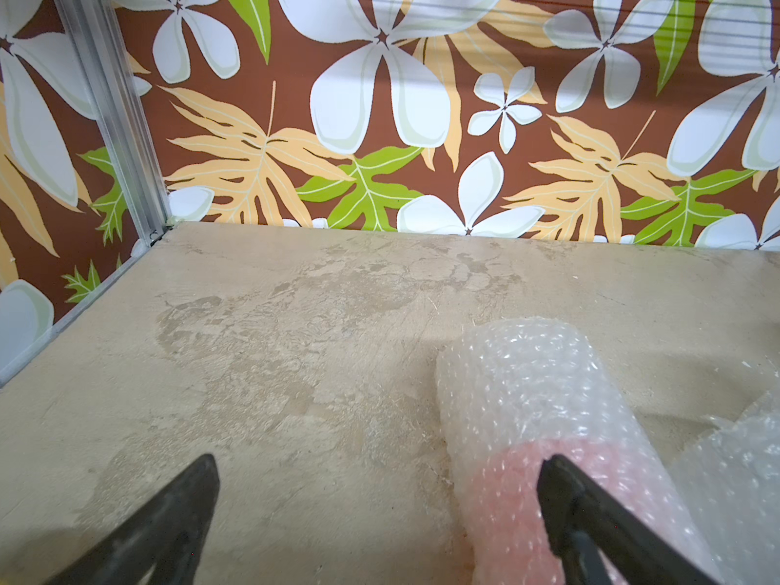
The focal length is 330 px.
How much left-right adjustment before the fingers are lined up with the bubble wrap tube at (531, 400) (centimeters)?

Right 7 centimeters

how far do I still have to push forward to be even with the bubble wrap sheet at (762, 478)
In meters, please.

~0.03 meters

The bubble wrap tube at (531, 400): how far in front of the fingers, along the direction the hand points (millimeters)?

~52 millimeters

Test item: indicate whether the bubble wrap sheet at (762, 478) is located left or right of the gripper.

Right

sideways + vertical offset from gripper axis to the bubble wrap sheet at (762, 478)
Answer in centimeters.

Right 16 centimeters; down 4 centimeters

